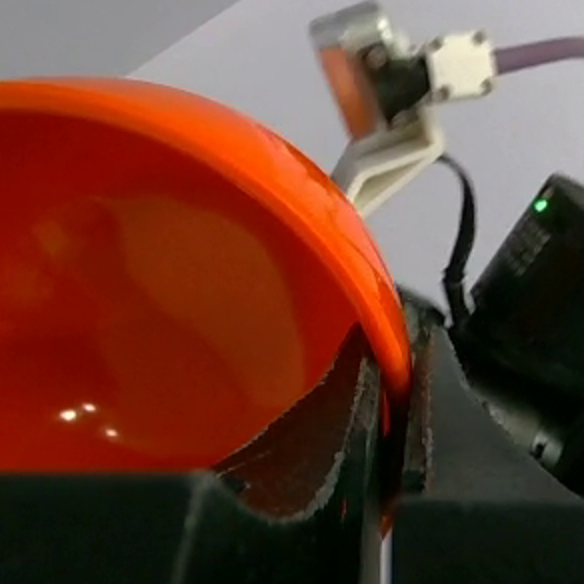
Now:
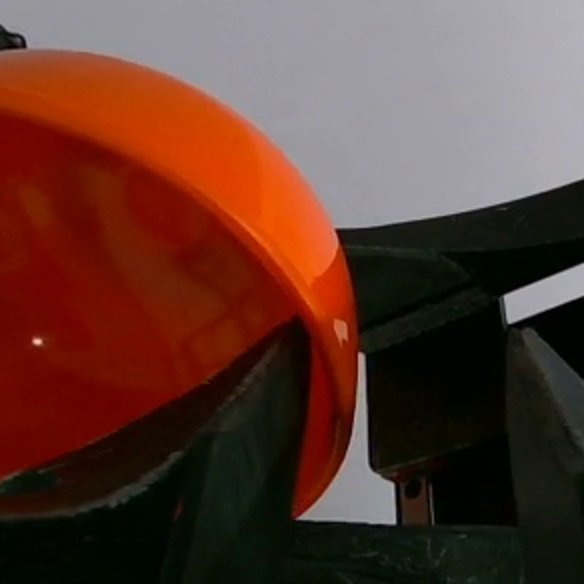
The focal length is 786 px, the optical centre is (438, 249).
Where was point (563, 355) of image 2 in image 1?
moved
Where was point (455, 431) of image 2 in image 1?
moved
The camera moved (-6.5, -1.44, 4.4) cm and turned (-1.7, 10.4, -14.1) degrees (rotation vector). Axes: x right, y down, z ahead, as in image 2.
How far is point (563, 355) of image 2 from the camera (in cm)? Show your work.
Match in image 1: it moved, so can't triangulate
Estimated depth ≈ 23.0 cm
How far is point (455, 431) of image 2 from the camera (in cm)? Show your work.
Match in image 1: it moved, so can't triangulate
Estimated depth ≈ 22.3 cm
